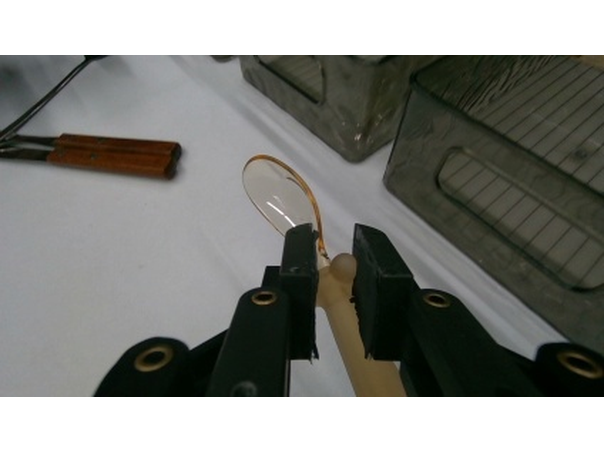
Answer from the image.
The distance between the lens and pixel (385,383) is 7.8 cm.
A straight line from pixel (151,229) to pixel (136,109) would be 13.2 cm long.
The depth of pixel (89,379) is 15.5 cm.
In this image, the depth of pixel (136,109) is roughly 26.8 cm.
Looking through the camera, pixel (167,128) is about 25.3 cm away.
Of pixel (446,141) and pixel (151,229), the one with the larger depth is pixel (151,229).
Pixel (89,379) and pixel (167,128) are 18.5 cm apart.
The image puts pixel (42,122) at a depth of 26.5 cm.
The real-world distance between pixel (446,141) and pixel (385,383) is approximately 11.6 cm.
